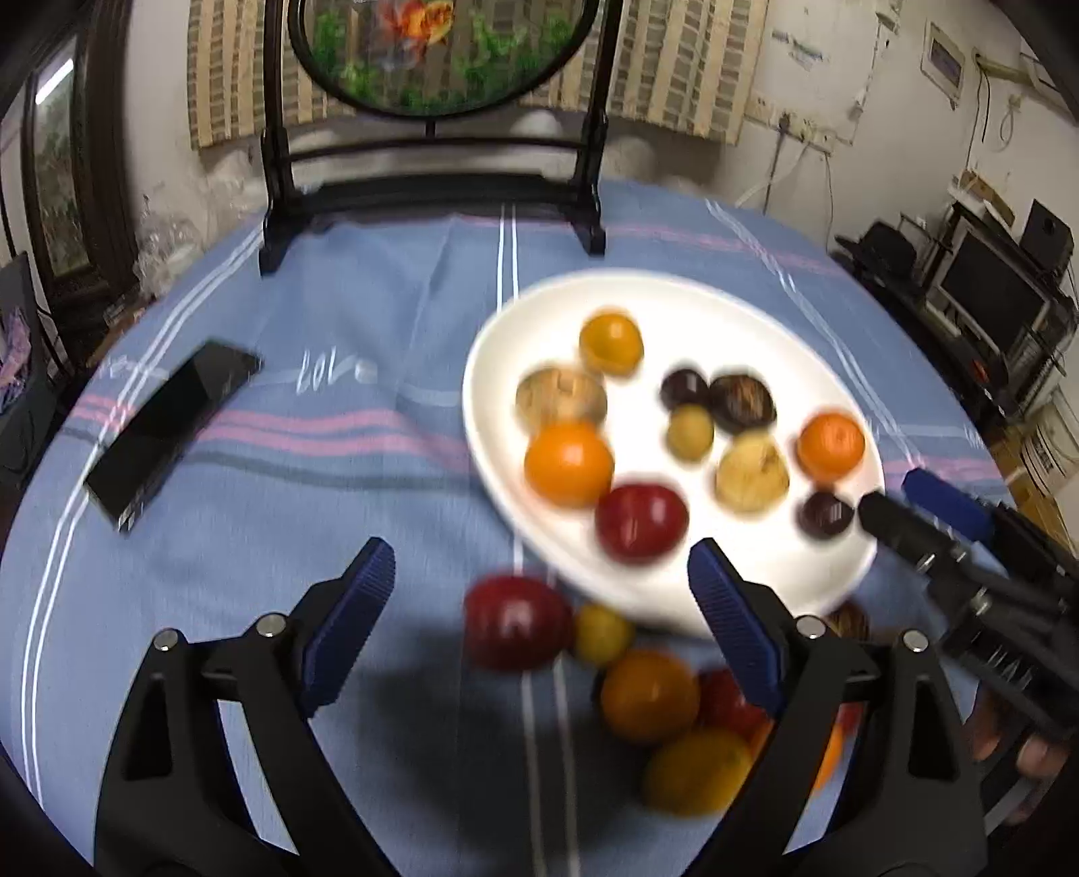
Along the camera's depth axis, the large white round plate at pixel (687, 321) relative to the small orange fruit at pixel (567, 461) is farther.
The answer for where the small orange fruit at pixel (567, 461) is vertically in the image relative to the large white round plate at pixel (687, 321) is down.
